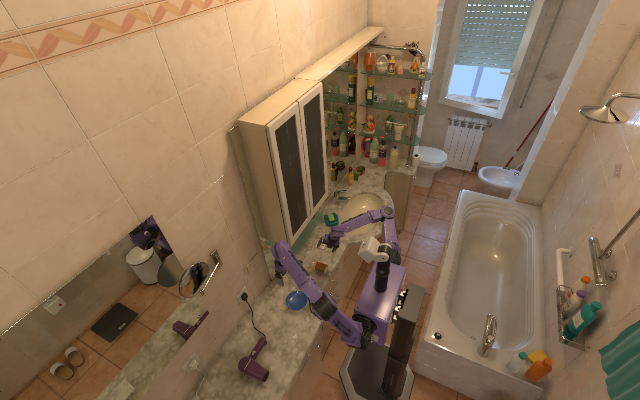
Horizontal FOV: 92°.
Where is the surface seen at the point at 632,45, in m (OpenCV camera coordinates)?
(2.015, -0.996, 1.989)

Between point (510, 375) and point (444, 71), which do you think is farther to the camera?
point (444, 71)

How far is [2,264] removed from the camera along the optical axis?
76.4cm

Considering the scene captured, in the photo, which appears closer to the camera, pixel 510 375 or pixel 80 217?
pixel 80 217

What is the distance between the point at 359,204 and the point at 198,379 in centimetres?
177.3

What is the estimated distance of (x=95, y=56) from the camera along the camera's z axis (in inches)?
32.57

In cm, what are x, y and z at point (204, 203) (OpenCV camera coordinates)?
(-50.3, 1.5, 134.3)

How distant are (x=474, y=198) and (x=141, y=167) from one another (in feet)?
9.621

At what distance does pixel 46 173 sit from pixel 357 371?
214.2 centimetres

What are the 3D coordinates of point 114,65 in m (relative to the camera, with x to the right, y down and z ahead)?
(-0.583, -0.382, 0.875)

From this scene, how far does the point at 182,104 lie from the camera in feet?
3.647

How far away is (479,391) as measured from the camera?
214.0cm

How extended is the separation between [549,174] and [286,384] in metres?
2.725

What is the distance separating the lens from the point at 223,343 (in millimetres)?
1780

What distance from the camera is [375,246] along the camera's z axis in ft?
4.442

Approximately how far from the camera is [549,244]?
2.433m

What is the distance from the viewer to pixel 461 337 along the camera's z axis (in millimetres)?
2051

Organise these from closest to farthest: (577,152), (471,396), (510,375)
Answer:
(510,375)
(471,396)
(577,152)

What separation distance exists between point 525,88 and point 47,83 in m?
4.007

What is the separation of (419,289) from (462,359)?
851 mm

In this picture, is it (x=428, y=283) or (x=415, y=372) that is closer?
(x=415, y=372)

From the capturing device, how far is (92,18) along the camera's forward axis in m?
0.799

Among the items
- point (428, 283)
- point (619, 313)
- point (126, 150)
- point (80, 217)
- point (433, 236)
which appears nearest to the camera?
point (80, 217)
